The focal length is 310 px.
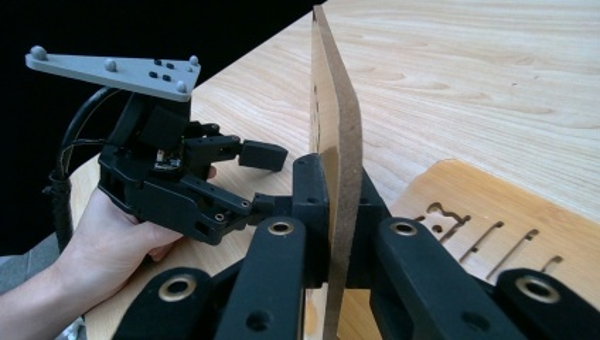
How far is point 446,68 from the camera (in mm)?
305

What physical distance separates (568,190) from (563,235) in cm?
3.8

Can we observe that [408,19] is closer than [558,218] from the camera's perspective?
No

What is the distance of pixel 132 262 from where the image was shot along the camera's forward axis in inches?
8.77

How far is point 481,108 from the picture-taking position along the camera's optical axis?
0.253 metres

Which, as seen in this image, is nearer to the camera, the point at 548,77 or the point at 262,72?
the point at 548,77

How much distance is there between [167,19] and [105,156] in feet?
2.528

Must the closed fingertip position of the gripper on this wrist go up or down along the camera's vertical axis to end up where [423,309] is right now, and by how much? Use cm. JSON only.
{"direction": "down", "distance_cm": 1.7}

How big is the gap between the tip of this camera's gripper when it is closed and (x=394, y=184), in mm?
132

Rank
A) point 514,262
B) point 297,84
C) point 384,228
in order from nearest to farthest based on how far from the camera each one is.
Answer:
point 384,228 < point 514,262 < point 297,84

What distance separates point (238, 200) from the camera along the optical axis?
20.2cm

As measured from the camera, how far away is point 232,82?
45.4 centimetres

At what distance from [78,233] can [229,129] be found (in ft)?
0.618

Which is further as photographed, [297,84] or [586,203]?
[297,84]

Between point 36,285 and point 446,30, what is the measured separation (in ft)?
1.502

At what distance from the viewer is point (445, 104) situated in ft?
0.890

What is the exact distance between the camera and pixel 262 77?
1.422 ft

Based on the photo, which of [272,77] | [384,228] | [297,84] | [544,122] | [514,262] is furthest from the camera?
[272,77]

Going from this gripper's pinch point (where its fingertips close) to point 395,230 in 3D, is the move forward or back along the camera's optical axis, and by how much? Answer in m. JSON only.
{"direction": "back", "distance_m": 0.038}

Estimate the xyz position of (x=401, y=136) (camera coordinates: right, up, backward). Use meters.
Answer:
(0.087, 0.028, -0.261)

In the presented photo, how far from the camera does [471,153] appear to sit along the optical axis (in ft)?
0.737

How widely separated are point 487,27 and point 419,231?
0.352 meters

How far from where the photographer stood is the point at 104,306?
242 millimetres

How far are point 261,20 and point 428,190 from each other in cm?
91.0

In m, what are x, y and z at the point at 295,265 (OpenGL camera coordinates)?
(-0.001, -0.019, -0.062)

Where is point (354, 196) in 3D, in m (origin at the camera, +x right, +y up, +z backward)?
(0.012, -0.006, -0.068)

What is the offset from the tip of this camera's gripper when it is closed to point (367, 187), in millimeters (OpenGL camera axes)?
(11, 1, 21)
